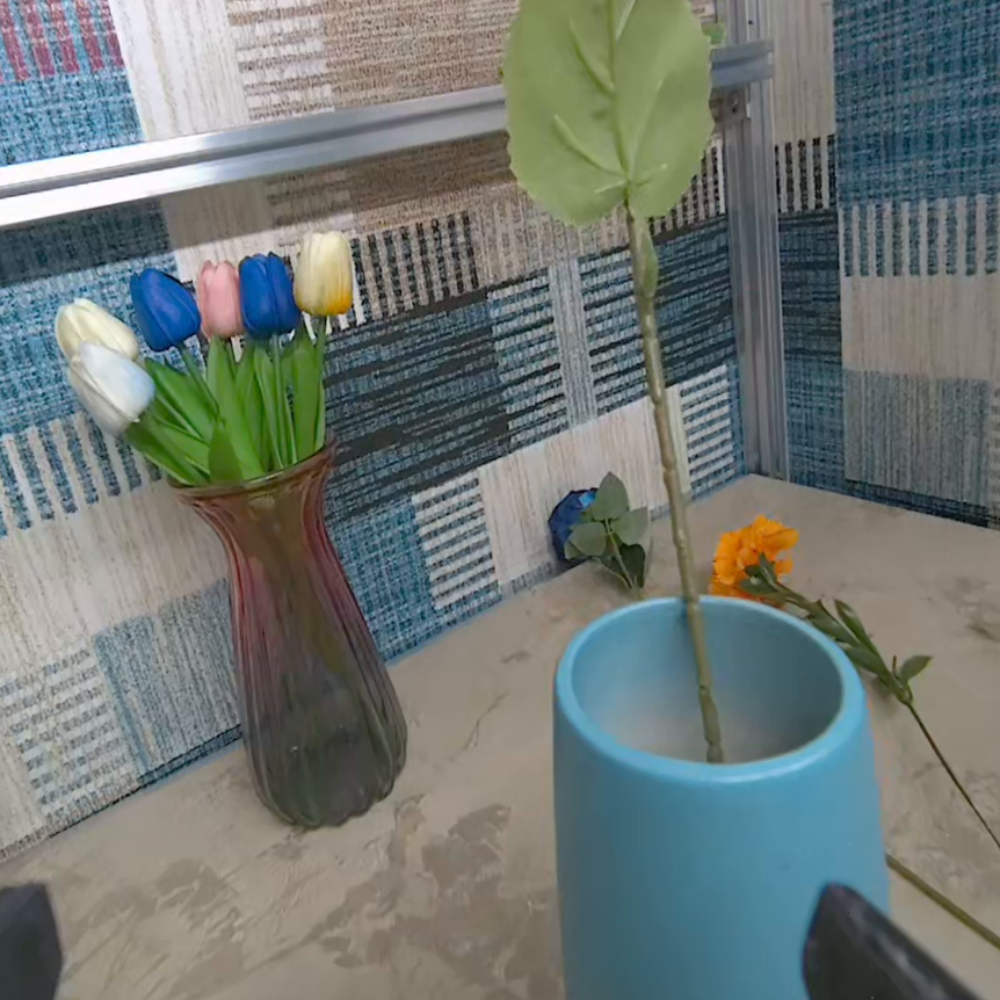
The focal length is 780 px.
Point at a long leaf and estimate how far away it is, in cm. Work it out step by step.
Pixel: (608, 52)
Opposite edges: (513, 24), (689, 9)
Apparent span = sqrt((689 - 513)^2 + (24 - 9)^2) = 177 px
Real span: about 4.9 cm
Distance = focal length * real span / apparent span = 780 * 4.9 / 177 = 21.6 cm
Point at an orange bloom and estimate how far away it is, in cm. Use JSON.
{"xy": [755, 545], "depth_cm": 61.2}
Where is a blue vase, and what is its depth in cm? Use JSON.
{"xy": [701, 855], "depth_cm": 16.4}
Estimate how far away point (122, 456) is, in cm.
53.9
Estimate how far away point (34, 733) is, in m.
0.533
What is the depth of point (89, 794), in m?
0.557
